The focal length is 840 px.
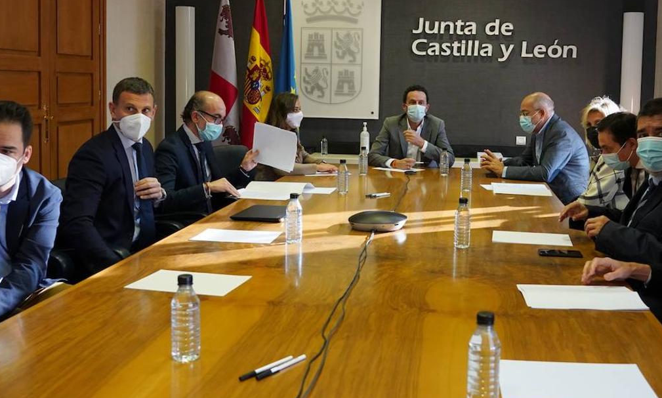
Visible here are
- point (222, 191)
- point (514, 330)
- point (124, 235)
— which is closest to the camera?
point (514, 330)

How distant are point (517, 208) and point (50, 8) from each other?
3897 mm

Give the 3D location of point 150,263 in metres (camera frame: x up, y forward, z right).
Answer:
(-0.21, 2.71, -0.57)

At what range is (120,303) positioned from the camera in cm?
223

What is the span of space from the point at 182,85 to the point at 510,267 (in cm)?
579

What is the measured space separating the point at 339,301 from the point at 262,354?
46 cm

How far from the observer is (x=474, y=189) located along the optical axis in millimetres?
4836

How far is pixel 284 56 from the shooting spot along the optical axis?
7846 mm

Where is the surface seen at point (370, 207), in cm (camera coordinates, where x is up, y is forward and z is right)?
(-4, 400, 19)

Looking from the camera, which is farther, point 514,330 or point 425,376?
point 514,330

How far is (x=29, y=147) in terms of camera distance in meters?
3.03

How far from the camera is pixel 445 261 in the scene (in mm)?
2801

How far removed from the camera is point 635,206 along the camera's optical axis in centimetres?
341

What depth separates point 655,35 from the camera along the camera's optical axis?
25.1 ft

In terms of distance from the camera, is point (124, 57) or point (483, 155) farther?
point (124, 57)

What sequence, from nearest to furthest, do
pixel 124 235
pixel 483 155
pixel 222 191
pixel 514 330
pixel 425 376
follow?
1. pixel 425 376
2. pixel 514 330
3. pixel 124 235
4. pixel 222 191
5. pixel 483 155

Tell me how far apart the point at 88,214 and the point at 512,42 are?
17.3 ft

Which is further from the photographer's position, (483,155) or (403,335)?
(483,155)

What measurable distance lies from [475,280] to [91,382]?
126 cm

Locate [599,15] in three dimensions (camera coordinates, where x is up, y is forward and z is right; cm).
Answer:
(171, 770, 251)

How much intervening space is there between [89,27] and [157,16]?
1.42 m

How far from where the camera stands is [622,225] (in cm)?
298

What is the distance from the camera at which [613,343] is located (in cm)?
193
